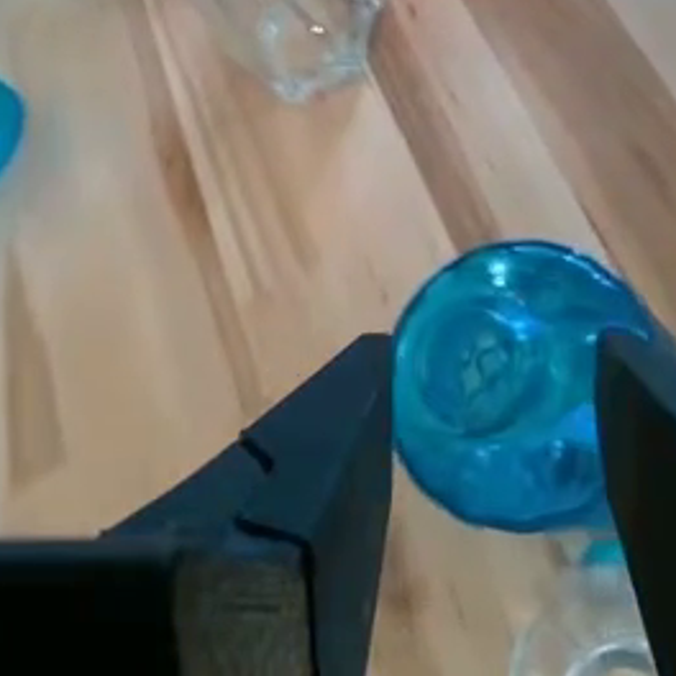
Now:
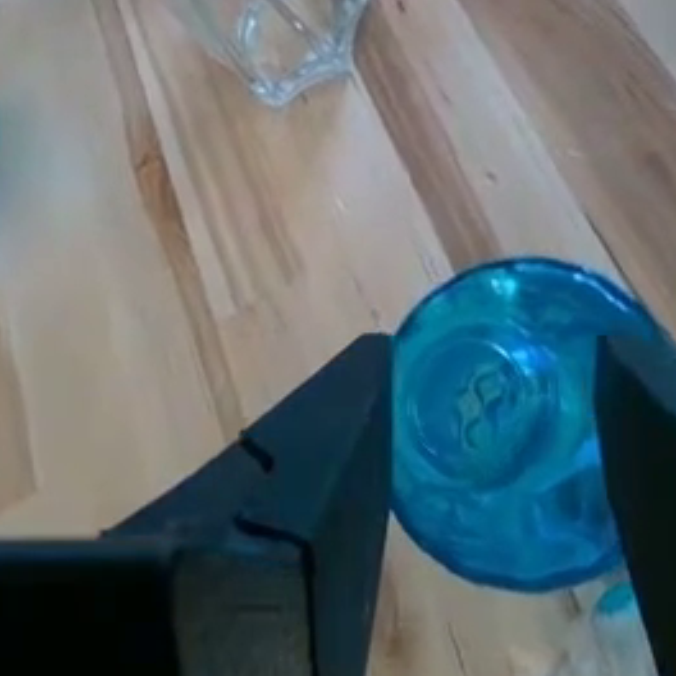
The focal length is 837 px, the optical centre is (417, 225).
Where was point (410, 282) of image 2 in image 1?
[418, 268]
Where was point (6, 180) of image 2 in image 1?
[37, 171]
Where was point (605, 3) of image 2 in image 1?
[603, 11]
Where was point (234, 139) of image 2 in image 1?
[254, 135]
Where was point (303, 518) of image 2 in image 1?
on the gripper
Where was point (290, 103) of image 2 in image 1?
[308, 102]
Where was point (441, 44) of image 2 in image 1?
[450, 48]
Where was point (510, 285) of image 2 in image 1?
[510, 266]
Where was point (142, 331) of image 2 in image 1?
[166, 313]
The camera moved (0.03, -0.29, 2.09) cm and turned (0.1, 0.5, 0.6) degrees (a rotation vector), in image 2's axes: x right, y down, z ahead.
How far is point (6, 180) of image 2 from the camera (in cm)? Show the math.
In image 1: (37, 171)
Lens distortion: small
Without the rotation = (37, 171) rotated by (-0.1, -0.5, -0.6) degrees = (28, 176)
Parallax in x = 28 - 6 = 22 px
Pixels from centre = 28 - 417 = -389 px
Depth = (focal length * move right - pixels from centre * move ahead) / parallax = (837 * 0.03 - (-389) * 2.09) / 22 = (25.11 - (-813.01)) / 22 = 838.12 / 22 = 38.1 cm
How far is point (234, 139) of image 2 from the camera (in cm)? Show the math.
In image 1: (254, 135)
Lens distortion: small
Without the rotation = (254, 135) rotated by (-0.1, -0.5, -0.6) degrees = (246, 138)
Parallax in x = 246 - 234 = 12 px
Pixels from centre = 246 - 417 = -171 px
Depth = (focal length * move right - pixels from centre * move ahead) / parallax = (837 * 0.03 - (-171) * 2.09) / 12 = (25.11 - (-357.39)) / 12 = 382.5 / 12 = 31.9 cm
